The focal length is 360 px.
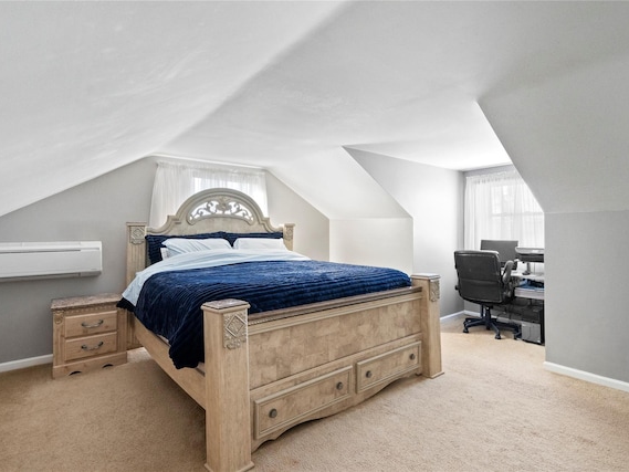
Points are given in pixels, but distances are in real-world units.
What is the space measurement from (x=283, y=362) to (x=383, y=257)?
315cm

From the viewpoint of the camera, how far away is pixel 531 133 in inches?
103

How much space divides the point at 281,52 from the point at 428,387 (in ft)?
8.55

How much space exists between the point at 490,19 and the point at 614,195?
199cm

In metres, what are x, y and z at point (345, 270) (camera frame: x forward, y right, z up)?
(3.14, 0.27, -0.30)

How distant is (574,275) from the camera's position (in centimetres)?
306

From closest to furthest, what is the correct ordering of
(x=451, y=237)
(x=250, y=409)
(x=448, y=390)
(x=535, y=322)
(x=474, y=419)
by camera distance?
(x=250, y=409)
(x=474, y=419)
(x=448, y=390)
(x=535, y=322)
(x=451, y=237)

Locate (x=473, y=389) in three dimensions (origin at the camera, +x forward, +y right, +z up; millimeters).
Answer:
(2821, 1246, -1205)

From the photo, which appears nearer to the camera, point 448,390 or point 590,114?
point 590,114

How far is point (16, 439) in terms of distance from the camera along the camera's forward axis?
7.04 ft

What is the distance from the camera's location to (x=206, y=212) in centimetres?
433

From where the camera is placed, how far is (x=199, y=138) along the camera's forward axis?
11.5ft

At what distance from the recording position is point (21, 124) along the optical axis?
1.07 metres

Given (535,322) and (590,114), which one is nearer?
(590,114)

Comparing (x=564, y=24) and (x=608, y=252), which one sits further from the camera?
(x=608, y=252)

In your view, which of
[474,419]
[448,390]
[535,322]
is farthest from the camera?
[535,322]

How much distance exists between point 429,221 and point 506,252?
1.04m

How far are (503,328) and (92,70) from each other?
16.2 feet

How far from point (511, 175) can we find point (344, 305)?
11.6 feet

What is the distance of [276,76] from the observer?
221 centimetres

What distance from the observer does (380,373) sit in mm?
2690

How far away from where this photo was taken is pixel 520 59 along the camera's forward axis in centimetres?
195

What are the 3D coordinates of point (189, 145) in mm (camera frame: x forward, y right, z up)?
(3757, -1315, 953)
